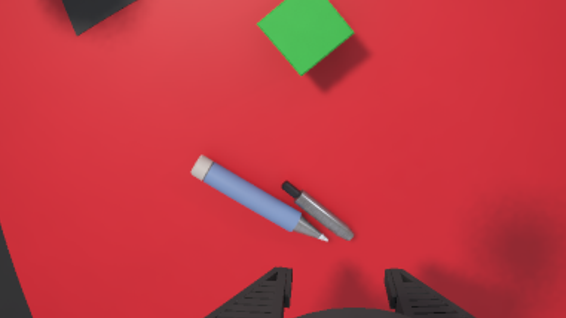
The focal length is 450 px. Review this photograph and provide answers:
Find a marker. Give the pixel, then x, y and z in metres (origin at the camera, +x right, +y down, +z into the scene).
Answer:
[253,198], at (-0.016, 0.022, 0.249)

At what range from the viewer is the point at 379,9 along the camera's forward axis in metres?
0.228

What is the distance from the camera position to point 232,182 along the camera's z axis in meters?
0.248

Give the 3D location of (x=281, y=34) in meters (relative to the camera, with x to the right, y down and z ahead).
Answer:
(-0.001, -0.057, 0.204)

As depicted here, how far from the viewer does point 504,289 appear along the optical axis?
27.0 centimetres

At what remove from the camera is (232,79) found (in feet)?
0.800

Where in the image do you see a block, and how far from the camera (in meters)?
[305,27], 0.203 meters

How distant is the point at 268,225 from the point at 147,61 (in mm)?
117

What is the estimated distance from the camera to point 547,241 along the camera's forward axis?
0.259 metres

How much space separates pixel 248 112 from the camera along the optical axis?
248 millimetres

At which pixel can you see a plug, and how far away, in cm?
[318, 211], 25.2 cm

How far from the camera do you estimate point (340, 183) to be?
256 millimetres

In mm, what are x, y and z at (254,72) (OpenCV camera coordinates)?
(-15, -47, 242)

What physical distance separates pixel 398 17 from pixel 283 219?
5.00 inches

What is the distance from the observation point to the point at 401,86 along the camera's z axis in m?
0.239
